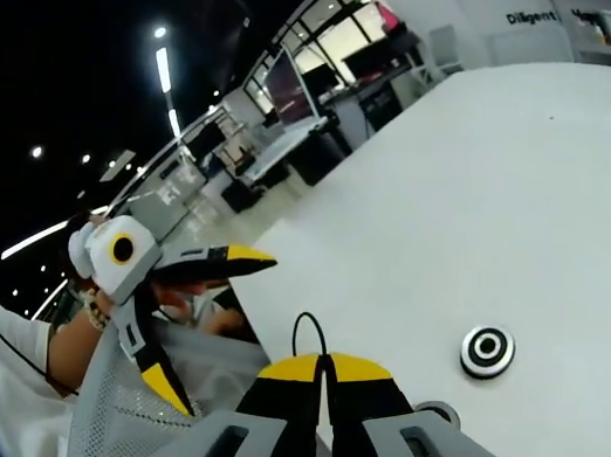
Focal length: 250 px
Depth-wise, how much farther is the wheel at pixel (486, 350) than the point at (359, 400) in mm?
~61 mm
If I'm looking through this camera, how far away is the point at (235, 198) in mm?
~3143 mm
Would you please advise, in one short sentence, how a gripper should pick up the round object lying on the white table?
Please grasp it gently by opposite sides of its outer rim, then lift it straight up.
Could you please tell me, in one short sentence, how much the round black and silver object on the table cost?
I'm afraid the photo can't show what the round black and silver object cost.
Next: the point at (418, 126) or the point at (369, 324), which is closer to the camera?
The point at (369, 324)
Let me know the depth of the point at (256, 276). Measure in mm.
~436 mm
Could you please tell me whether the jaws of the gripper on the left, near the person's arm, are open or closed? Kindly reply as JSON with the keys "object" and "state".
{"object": "gripper on the left", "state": "open"}
